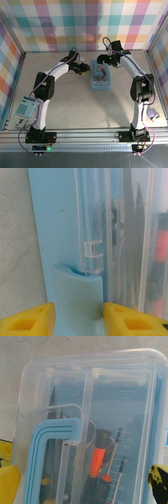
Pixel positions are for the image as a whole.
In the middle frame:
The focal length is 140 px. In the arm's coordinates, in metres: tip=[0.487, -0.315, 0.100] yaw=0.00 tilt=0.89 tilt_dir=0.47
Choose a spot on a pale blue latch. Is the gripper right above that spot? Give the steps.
Pale blue latch: at (78, 299)
Going straight down, the gripper lands at: (67, 305)
Gap right in the image ≈ 0.005 m
Gap up in the image ≈ 0.004 m
Image right, in the arm's axes = (cos(yaw), sin(yaw)) = (cos(0.00), sin(0.00)) = (1.000, 0.000)
Image up, in the arm's axes = (-sin(yaw), cos(yaw)) = (0.000, 1.000)
Move = gap right × image right + gap up × image up = 0.005 × (1.000, 0.000) + 0.004 × (0.000, 1.000) = (0.005, 0.004) m
Target = tip + move = (0.487, -0.315) + (0.005, 0.004) = (0.492, -0.311) m
Length of the move = √(0.005² + 0.004²) = 0.006 m
Lined up (within 0.02 m)? 0.006 < 0.02, so yes
